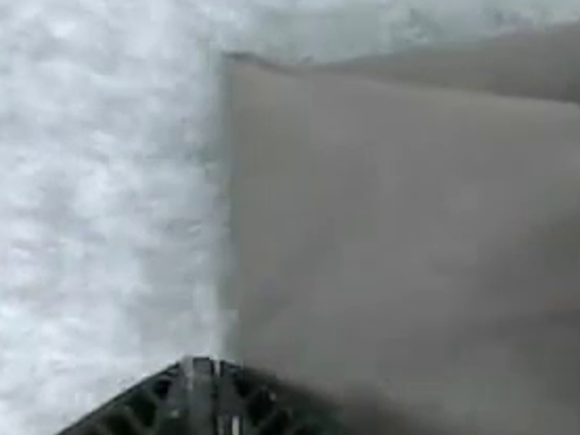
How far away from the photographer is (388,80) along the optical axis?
126 millimetres

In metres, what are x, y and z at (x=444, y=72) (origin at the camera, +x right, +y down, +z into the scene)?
(0.020, -0.019, 0.127)

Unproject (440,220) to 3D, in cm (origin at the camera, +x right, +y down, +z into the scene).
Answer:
(2.0, 0.0, 13.0)

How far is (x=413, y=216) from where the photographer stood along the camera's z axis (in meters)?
0.130

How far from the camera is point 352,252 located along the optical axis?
0.429 feet

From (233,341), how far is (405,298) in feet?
0.081

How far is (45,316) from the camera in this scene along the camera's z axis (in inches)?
5.06

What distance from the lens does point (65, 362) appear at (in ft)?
0.428

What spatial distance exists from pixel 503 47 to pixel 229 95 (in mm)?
37

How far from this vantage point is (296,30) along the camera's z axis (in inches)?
4.88

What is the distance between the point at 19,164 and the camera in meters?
0.124

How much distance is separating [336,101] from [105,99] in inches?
1.19

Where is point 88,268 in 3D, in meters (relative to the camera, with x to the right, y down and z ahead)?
(-0.027, 0.007, 0.128)

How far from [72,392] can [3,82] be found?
1.71 inches

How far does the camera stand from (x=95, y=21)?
121mm

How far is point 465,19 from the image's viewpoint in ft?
0.414

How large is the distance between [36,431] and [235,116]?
0.052 m
